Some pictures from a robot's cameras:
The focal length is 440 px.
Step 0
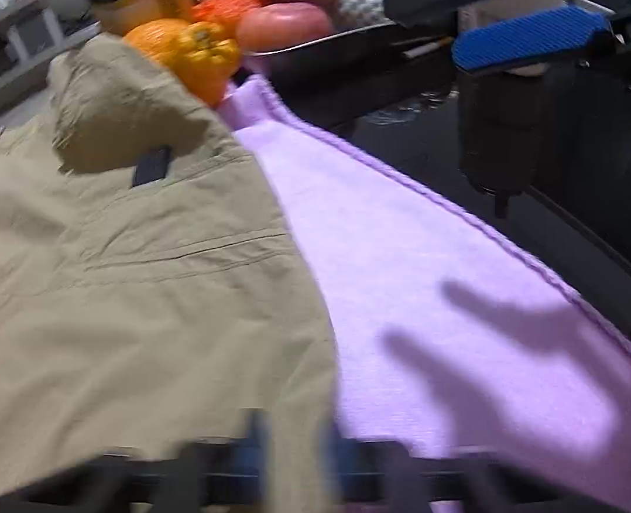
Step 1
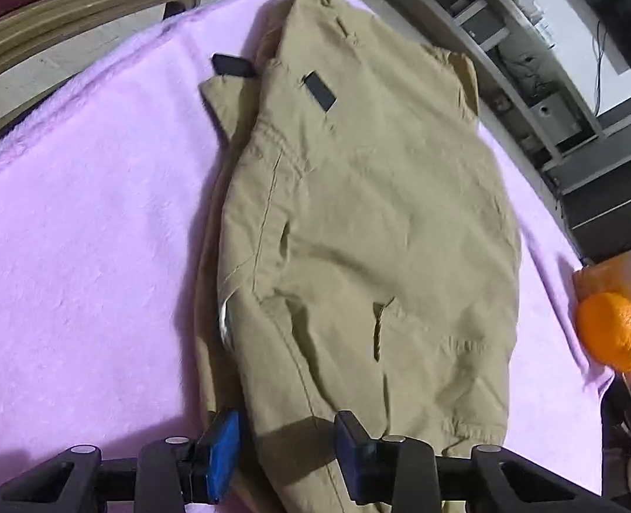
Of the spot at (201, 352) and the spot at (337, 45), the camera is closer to the spot at (201, 352).
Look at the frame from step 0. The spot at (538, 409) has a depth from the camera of 0.147 m.
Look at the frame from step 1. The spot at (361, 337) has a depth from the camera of 0.209 m.
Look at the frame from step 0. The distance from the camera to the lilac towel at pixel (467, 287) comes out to 0.190 m.
